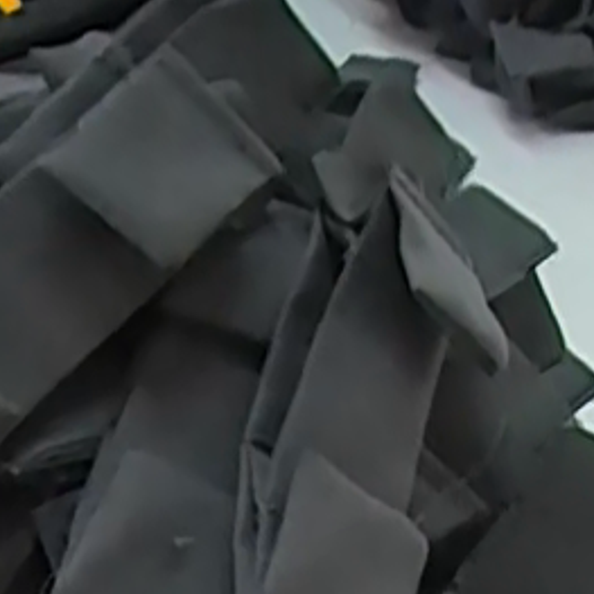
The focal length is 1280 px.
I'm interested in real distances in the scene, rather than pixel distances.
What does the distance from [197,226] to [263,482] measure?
0.068 meters

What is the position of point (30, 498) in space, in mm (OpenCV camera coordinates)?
(-67, 51, 326)

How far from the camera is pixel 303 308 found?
343 mm

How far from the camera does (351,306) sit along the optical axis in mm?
342

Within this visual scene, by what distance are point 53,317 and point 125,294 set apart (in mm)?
19

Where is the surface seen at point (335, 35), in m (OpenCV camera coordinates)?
(0.024, -0.161, 0.788)

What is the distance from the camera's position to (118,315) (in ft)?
1.108

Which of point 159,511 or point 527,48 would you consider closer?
point 159,511

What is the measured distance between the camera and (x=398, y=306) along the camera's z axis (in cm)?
35.2

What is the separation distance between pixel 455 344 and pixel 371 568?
0.338 ft

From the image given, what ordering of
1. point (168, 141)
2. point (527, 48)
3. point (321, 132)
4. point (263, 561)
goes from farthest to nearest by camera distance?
point (527, 48)
point (321, 132)
point (168, 141)
point (263, 561)

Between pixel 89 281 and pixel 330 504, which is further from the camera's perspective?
pixel 89 281

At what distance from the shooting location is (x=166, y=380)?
34.4cm

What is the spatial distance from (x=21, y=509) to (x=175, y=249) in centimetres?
7.6

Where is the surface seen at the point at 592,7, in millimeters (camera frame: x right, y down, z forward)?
(156, -152, 666)

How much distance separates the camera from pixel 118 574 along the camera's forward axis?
0.296 m

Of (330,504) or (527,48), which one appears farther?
(527,48)

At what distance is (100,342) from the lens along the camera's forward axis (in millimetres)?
337

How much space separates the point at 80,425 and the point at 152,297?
38 mm

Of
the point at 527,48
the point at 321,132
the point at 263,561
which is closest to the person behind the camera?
the point at 263,561

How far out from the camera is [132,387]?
34.0 cm

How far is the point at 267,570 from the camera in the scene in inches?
10.98
